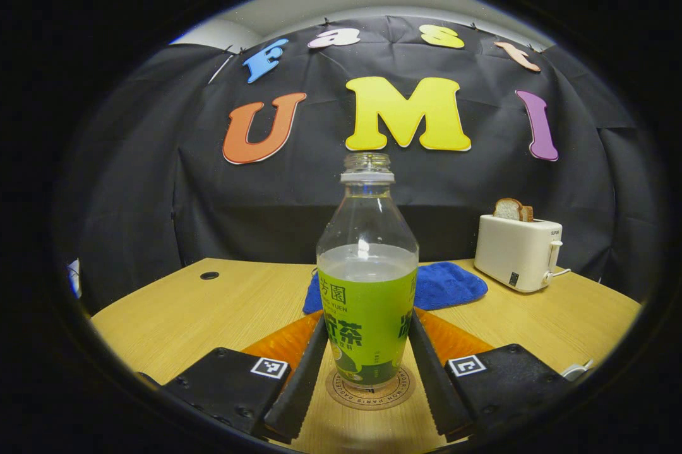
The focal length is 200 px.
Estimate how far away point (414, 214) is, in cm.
46.5
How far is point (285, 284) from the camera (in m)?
0.377
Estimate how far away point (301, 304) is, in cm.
30.5
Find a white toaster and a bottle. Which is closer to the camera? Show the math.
White toaster: pixel (518, 244), depth: about 29.8 cm
Bottle: pixel (367, 251), depth: about 9.1 cm
Compare the depths: 9.1 < 29.8
Closer to the camera: bottle
